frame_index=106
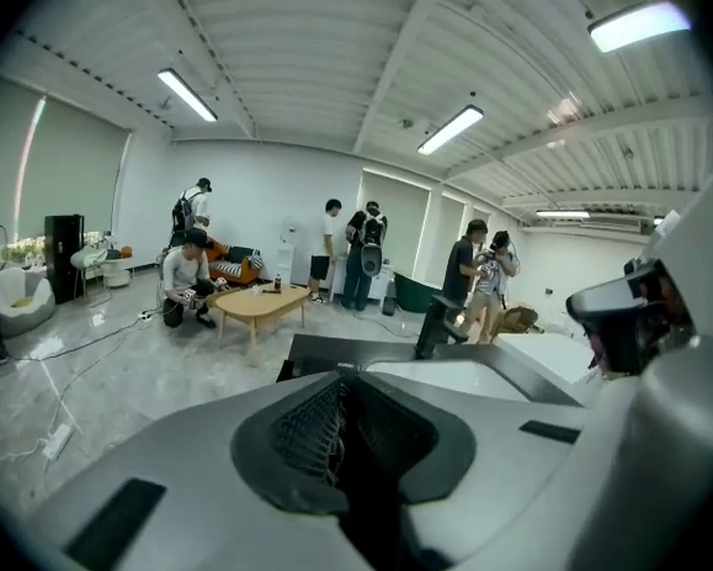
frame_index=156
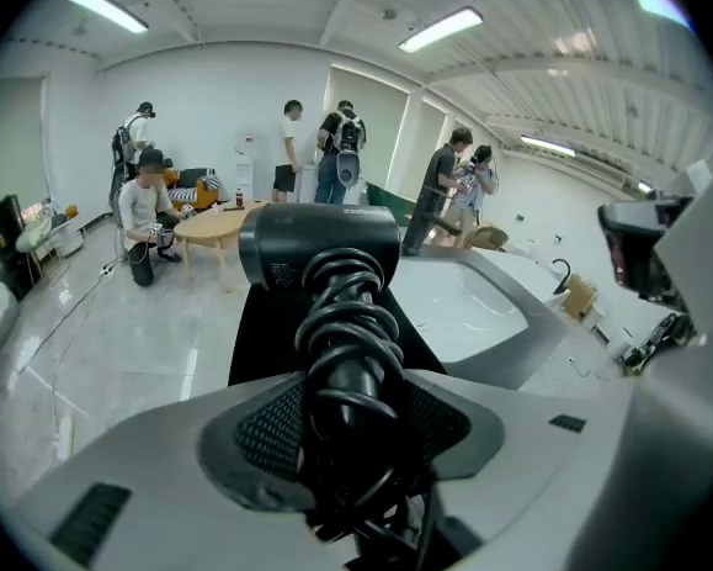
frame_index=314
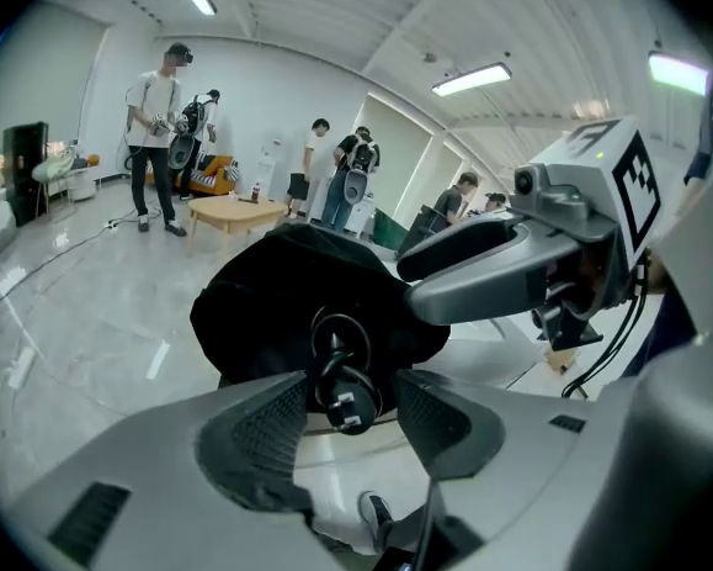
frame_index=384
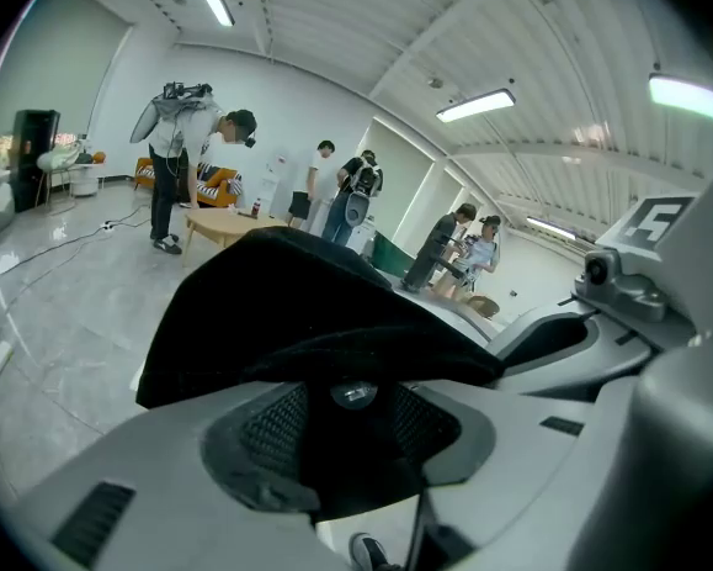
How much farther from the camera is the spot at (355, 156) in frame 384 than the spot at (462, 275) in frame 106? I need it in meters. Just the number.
1.06

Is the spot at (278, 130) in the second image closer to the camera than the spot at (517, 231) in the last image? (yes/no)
yes

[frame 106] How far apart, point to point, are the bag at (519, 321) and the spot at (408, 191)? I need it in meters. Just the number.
3.28

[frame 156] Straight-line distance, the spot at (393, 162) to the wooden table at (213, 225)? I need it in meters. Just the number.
3.67

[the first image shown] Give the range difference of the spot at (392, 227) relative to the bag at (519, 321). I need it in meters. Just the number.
1.29

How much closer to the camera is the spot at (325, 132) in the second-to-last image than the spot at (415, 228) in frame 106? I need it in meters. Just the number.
1.59

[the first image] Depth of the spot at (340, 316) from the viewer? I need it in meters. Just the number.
2.74

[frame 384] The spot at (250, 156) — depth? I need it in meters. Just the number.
2.49

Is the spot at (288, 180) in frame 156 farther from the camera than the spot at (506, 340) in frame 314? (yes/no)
yes

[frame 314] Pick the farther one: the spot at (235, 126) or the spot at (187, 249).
spot at (235, 126)

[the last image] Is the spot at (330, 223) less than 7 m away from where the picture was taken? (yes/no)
yes

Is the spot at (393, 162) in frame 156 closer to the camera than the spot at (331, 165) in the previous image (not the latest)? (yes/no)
no

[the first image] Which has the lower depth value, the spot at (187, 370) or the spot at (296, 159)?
spot at (187, 370)

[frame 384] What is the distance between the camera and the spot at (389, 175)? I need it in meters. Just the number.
3.40

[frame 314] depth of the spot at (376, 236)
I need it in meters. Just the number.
3.65

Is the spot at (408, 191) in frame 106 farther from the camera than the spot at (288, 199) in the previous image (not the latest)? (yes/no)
yes

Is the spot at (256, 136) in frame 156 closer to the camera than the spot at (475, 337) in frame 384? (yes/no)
no

